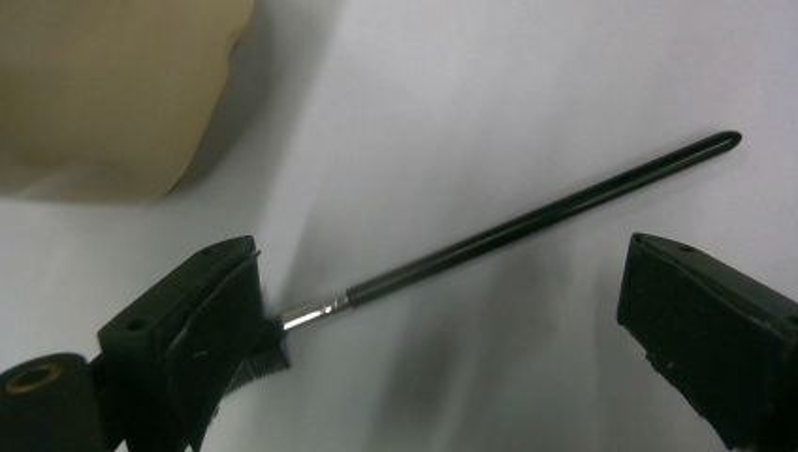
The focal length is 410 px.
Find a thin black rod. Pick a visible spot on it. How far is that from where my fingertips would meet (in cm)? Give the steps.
Where the fingertips would meet: pixel (434, 252), depth ≈ 11.4 cm
Thin black rod: pixel (499, 236), depth ≈ 11.6 cm
Ahead = object depth - fingertip depth = 11.6 - 11.4 = 0.2 cm
Right of the fingertips ≈ 1.9 cm
Down from the fingertips ≈ -0.4 cm
Distance = √(ahead² + right² + down²) = √(0.2² + 1.9² + (-0.4)²) = 2.0 cm
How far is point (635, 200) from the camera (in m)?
0.12
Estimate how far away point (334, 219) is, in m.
0.12
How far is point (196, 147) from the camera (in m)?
0.12
